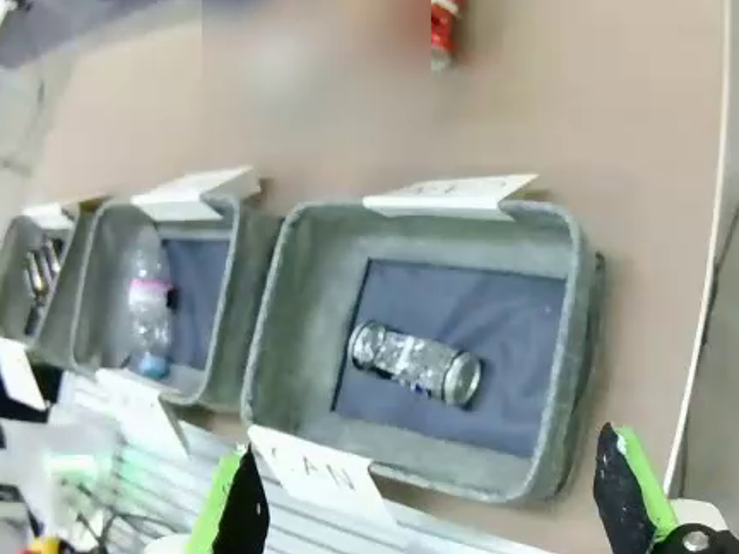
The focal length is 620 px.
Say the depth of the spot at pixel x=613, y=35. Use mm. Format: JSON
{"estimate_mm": 564}
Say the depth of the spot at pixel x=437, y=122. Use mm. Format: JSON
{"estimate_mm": 649}
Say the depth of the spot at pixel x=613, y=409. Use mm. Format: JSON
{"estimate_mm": 478}
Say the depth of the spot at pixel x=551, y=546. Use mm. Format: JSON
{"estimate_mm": 473}
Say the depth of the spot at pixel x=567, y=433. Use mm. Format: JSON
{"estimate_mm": 448}
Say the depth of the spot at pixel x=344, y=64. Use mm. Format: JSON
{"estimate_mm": 745}
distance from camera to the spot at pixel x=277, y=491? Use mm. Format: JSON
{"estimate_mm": 790}
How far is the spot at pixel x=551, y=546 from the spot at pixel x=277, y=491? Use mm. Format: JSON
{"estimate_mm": 423}
